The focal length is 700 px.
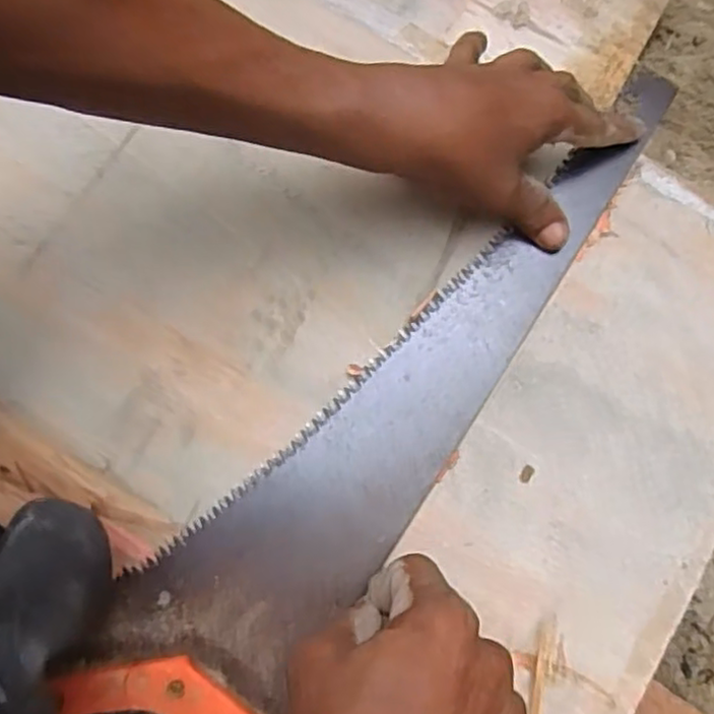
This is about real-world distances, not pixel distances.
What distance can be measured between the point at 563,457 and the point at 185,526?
0.188 metres

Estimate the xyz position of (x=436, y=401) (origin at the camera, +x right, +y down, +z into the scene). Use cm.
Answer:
(4.1, 2.2, 35.0)

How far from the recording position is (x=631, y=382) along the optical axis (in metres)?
0.356

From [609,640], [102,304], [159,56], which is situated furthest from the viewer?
[102,304]

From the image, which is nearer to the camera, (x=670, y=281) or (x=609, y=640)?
(x=609, y=640)

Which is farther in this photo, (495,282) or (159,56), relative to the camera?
(495,282)

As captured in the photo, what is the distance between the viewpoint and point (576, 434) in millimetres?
351

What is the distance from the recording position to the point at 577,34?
494 millimetres

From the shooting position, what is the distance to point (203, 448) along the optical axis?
348mm

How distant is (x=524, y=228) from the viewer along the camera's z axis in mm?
363

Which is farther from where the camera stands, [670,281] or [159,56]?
[670,281]

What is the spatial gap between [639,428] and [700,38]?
0.358 meters

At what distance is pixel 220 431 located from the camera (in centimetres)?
35.0

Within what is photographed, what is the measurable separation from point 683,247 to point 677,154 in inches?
4.51

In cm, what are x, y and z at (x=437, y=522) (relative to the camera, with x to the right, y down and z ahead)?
(4.0, 7.9, 33.9)

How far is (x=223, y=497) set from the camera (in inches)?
13.43

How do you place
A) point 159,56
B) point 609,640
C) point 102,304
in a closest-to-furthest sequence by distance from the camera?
1. point 159,56
2. point 609,640
3. point 102,304

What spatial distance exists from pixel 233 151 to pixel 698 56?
0.361 metres

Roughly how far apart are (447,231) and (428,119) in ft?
0.292

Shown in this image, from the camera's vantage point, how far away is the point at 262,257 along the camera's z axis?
37.0cm

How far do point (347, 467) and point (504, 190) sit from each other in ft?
0.506

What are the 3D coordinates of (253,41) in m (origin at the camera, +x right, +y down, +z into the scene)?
(-0.039, -0.121, 0.262)

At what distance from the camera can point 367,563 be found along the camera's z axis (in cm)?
33.3
